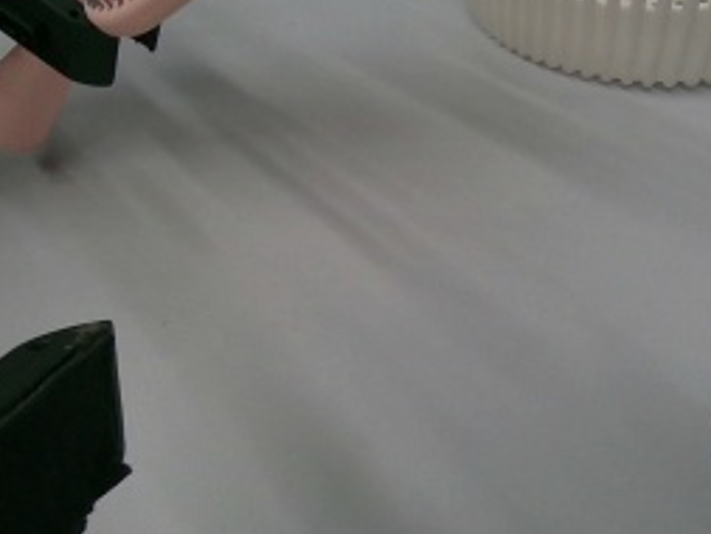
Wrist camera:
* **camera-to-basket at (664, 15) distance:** 20.3 cm
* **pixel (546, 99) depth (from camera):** 23.4 cm
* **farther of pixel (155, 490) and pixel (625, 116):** pixel (625, 116)
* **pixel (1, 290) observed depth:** 22.4 cm
